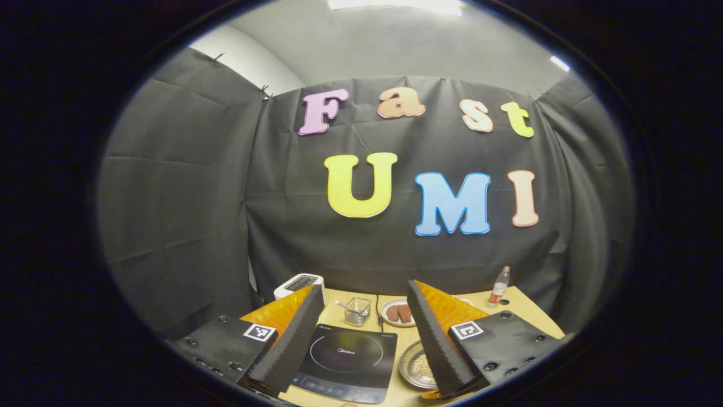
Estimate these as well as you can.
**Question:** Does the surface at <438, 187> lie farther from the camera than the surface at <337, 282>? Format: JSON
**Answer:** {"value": false}

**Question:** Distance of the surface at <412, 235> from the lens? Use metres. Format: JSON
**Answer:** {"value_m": 0.786}

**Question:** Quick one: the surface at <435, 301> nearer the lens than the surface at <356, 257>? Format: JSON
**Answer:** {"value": true}

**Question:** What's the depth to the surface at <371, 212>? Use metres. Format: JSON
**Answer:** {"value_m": 0.812}

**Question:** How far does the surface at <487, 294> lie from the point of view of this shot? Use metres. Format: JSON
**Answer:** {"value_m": 0.668}

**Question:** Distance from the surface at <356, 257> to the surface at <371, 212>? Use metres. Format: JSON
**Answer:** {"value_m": 0.264}

